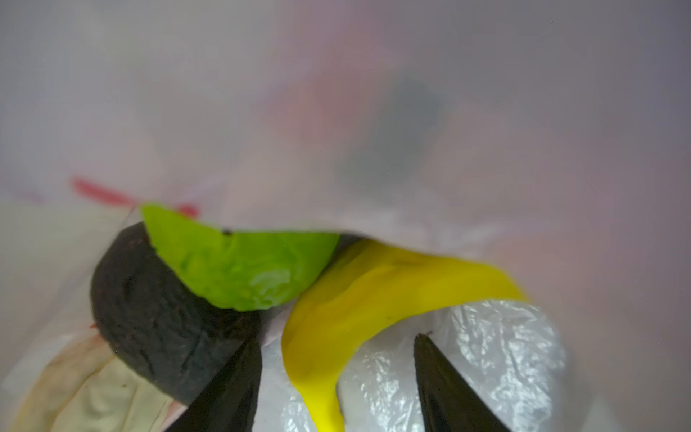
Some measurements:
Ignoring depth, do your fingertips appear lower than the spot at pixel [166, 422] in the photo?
no

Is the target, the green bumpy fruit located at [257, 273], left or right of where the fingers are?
left

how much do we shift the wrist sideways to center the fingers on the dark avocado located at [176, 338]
2.3 inches to the left

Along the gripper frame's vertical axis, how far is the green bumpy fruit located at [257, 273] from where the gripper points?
1.5 inches up

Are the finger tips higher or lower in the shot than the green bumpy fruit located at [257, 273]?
lower

